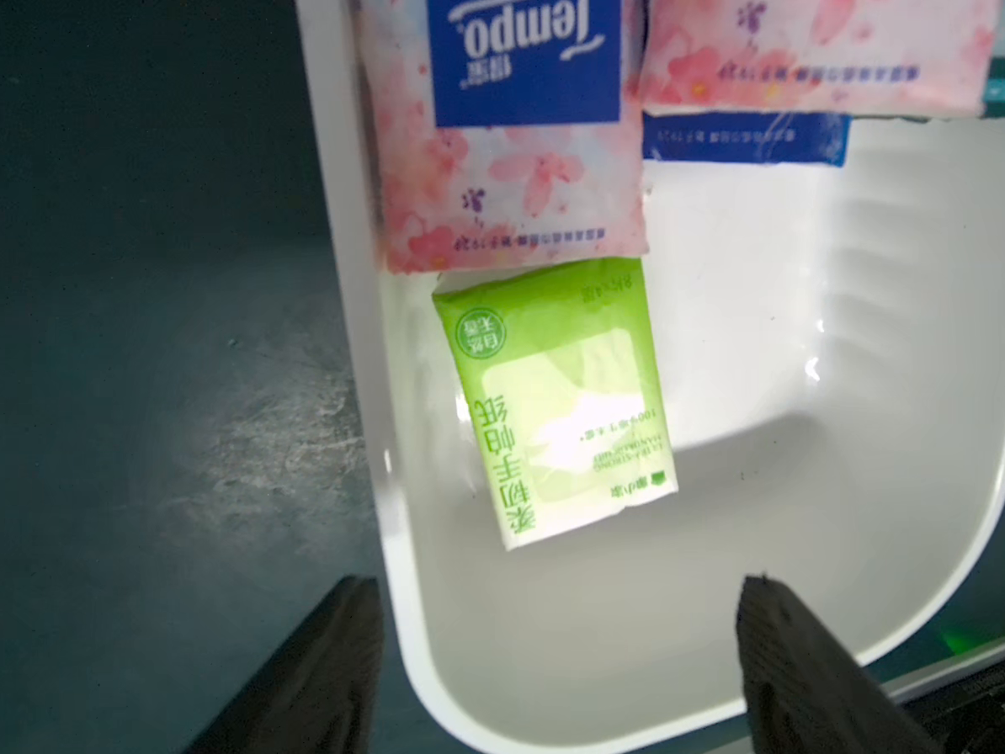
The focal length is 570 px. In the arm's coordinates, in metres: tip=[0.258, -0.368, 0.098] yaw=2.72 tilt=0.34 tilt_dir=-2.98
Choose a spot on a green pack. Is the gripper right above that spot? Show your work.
Green pack: pixel (555, 399)
Where the gripper would land: (507, 456)
Error right in the image ~ 0.013 m
Error up in the image ~ 0.013 m
Image right, in the arm's axes = (cos(yaw), sin(yaw)) = (cos(2.72), sin(2.72)) = (-0.912, 0.409)
Image up, in the arm's axes = (-sin(yaw), cos(yaw)) = (-0.409, -0.912)
Move = error right * image right + error up * image up = 0.013 * (-0.912, 0.409) + 0.013 * (-0.409, -0.912) = (-0.017, -0.007) m
New position = tip + move = (0.258, -0.368) + (-0.017, -0.007) = (0.241, -0.375) m
Length of the move = sqrt((-0.017)**2 + (-0.007)**2) = 0.018 m
Lined up (within 0.02 m)? 0.018 < 0.02, so yes
